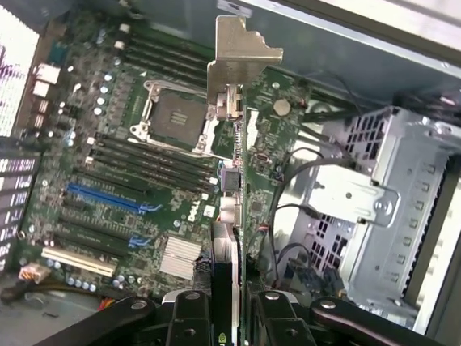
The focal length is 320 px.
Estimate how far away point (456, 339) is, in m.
0.244
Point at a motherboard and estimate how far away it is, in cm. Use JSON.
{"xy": [126, 195], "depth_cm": 38.1}
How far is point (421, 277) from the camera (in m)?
0.314
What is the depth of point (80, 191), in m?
0.375
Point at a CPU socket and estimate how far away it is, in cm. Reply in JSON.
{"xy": [178, 122], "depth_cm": 37.9}
